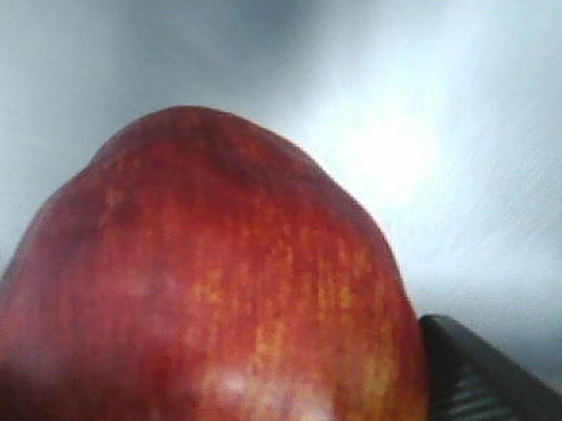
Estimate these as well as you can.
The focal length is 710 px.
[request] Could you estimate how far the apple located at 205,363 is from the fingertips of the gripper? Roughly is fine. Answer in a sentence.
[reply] The apple located at 205,363 sits 4 centimetres from the gripper's fingertips.
